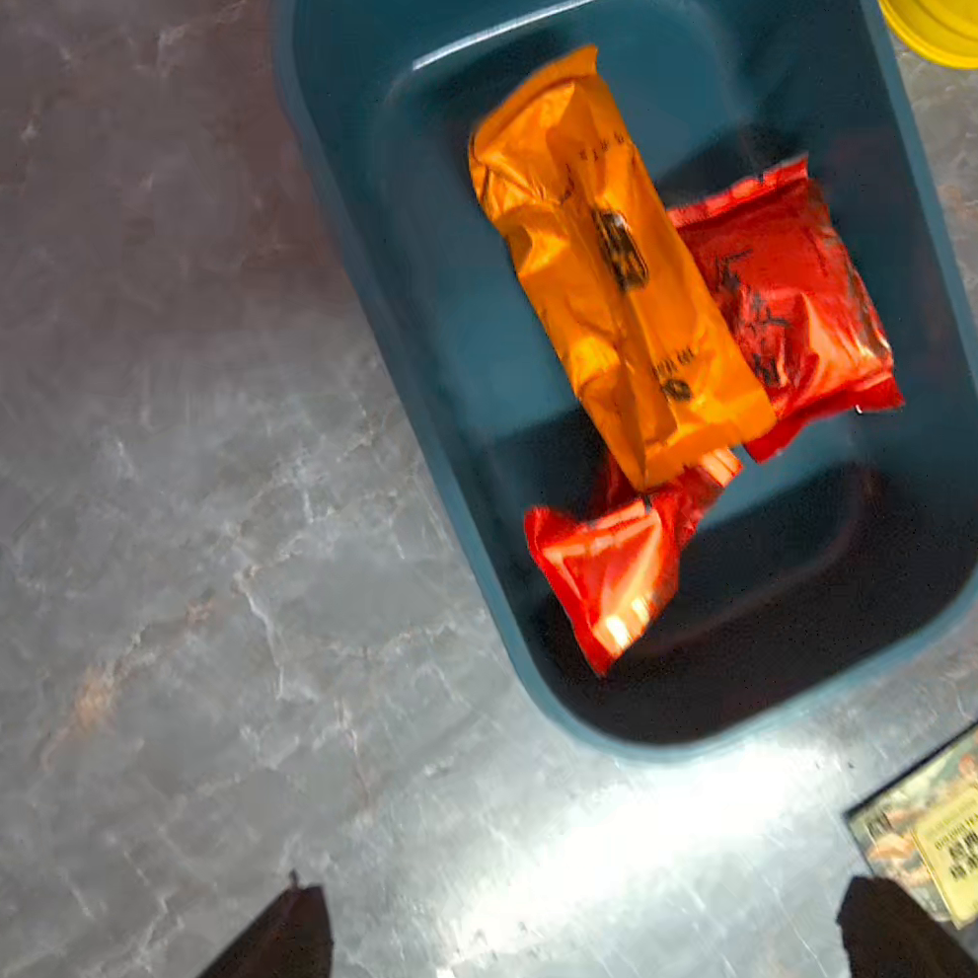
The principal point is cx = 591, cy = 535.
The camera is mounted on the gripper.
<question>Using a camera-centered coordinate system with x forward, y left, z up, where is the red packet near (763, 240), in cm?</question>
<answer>(21.7, -5.8, 9.1)</answer>
